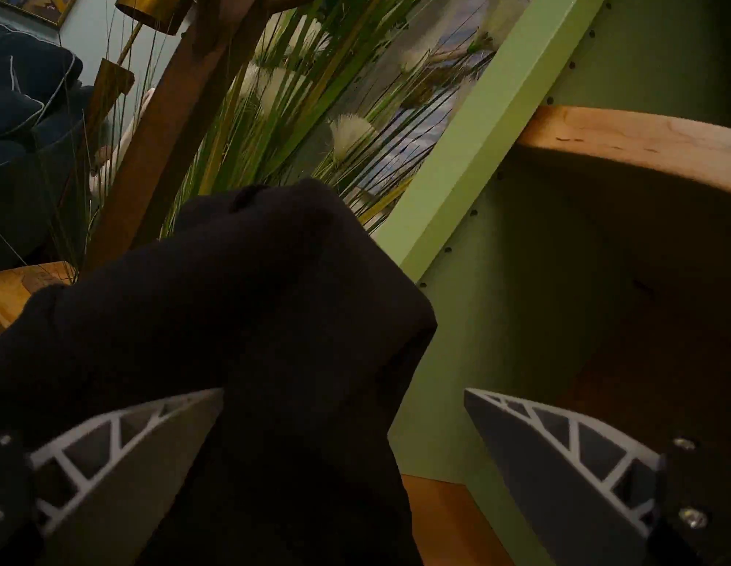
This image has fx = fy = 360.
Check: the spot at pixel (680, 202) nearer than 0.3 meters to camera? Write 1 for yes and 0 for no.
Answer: 1
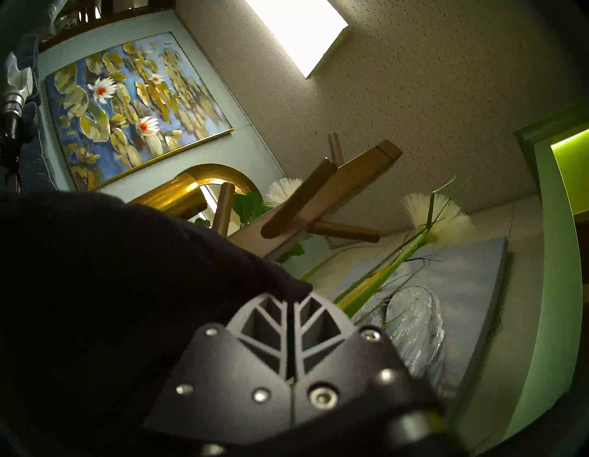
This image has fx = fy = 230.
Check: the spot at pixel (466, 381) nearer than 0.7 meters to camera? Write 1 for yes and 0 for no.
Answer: 1
